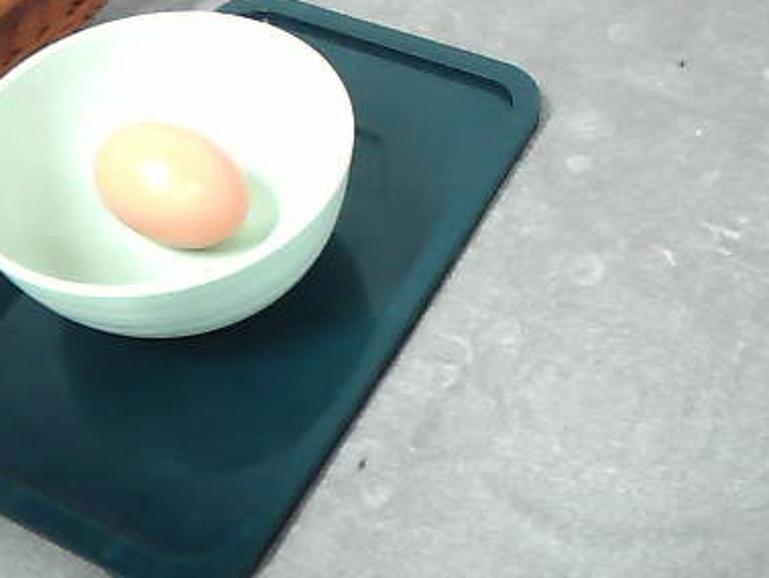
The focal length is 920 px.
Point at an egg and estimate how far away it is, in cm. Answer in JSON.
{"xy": [165, 180], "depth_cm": 32.6}
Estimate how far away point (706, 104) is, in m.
0.393
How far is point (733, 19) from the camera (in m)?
0.421
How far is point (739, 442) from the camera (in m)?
0.310
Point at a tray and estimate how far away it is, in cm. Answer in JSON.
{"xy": [161, 456], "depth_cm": 31.1}
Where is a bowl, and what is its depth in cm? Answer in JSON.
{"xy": [232, 78], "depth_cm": 34.6}
